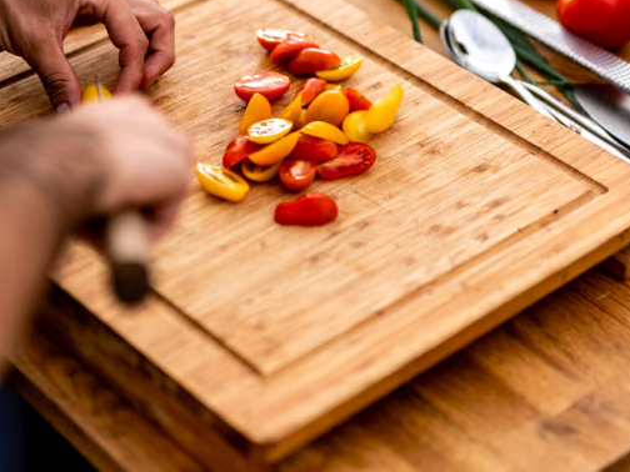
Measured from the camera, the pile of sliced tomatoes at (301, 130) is 1034 millimeters away.
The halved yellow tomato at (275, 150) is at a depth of 1012 millimeters.
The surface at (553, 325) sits 971 millimeters from the camera.
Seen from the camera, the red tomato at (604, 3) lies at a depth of 1188 millimeters.
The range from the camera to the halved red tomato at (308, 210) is 976 millimeters.
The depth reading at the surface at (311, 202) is 978 millimeters.
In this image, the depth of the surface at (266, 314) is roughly 917 millimeters.
